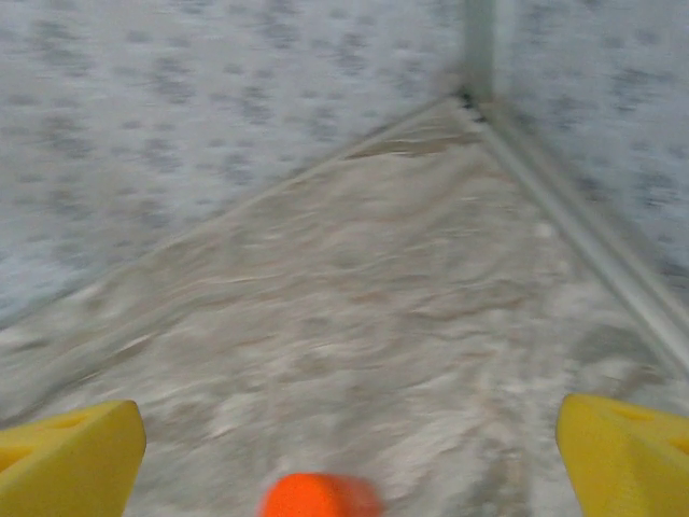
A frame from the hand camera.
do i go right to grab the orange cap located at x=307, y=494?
No.
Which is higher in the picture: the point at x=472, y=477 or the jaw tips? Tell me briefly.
The jaw tips are higher in the picture.
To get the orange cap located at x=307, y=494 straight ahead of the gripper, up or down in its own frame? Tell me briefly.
It's down.
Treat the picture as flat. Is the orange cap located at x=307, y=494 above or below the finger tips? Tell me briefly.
The orange cap located at x=307, y=494 appears below the finger tips in the picture.
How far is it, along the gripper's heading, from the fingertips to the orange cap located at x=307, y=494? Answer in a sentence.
The orange cap located at x=307, y=494 lies ahead of the gripper tips, along the gripper axis, by 0.092 metres.
